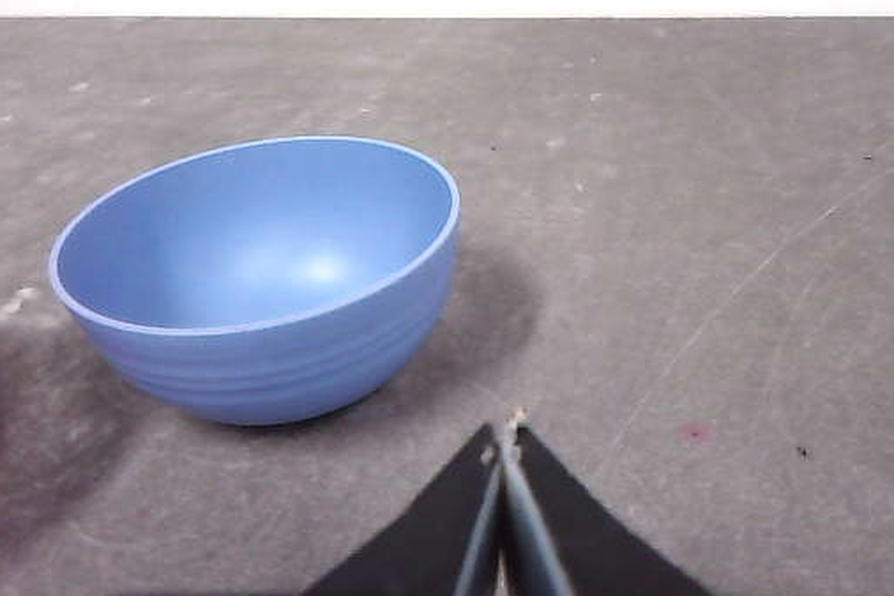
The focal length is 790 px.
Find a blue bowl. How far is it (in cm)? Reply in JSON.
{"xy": [262, 273], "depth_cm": 36.5}
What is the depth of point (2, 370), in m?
0.350
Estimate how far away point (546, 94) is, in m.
0.589
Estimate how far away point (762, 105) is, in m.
0.549
